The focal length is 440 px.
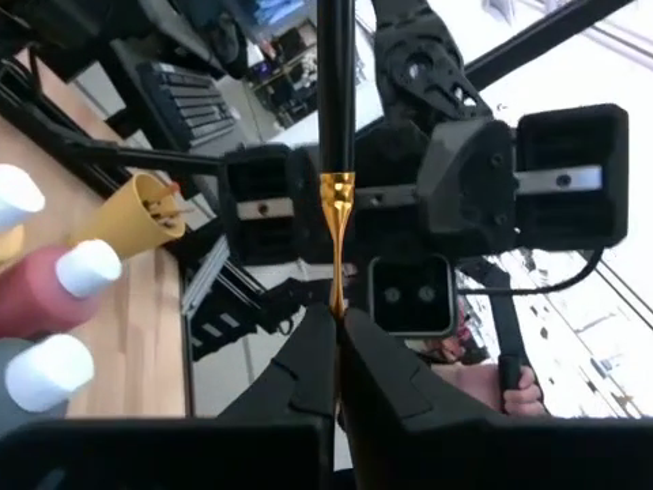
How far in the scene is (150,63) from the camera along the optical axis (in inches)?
27.86

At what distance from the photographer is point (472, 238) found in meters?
0.196

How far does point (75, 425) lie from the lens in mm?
34

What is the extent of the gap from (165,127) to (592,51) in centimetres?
310.0

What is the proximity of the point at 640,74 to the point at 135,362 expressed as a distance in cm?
337.2

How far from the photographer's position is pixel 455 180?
163 mm

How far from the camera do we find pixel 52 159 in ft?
1.656

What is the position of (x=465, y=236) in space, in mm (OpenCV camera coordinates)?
(60, -4, 196)

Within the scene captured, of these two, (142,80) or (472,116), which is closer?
(472,116)

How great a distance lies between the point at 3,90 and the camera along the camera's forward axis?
17.99 inches

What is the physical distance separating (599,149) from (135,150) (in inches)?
20.12

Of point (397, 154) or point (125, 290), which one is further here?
point (125, 290)

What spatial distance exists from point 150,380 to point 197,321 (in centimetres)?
30.1

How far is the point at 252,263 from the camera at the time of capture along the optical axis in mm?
236

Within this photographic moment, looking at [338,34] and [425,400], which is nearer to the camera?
[425,400]

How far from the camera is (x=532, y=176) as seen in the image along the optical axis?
20.2cm

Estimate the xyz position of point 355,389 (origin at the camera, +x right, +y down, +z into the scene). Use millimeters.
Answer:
(5, 27, 82)
